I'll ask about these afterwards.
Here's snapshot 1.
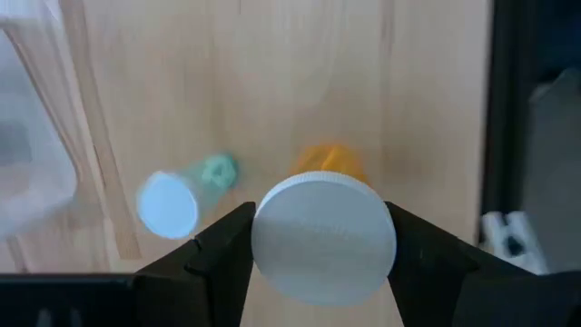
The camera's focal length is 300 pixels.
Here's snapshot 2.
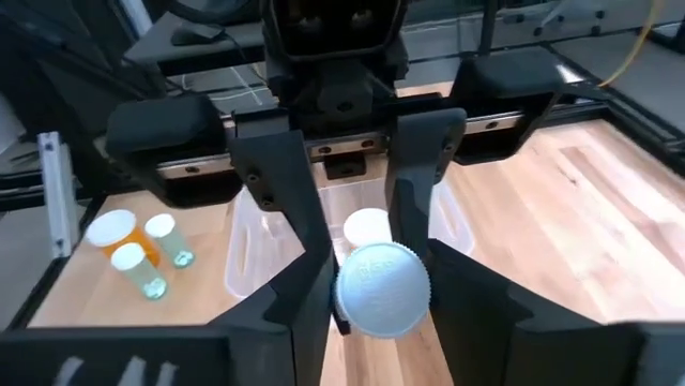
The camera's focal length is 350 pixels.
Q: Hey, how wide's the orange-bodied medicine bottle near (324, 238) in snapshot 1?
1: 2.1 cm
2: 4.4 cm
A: 2
